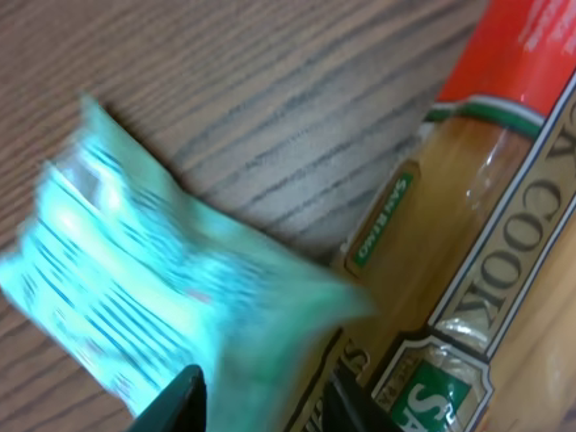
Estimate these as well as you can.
forward reach from the fingertips to the green packet: 2.3 in
the green packet horizontal offset from tool tip: 1.4 in left
